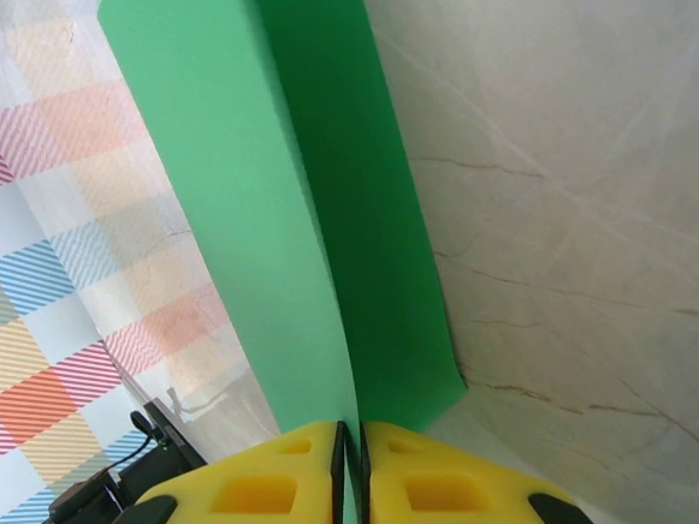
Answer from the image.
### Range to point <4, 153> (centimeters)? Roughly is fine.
Roughly 55 cm.

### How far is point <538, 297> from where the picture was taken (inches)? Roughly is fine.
Approximately 3 in.

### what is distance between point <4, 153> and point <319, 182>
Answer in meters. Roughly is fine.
roughly 0.64 m

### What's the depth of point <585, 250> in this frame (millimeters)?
The camera is 61 mm from point <585, 250>.

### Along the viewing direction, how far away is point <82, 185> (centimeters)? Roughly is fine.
It's about 28 cm away.

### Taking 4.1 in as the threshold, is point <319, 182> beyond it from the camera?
Nope

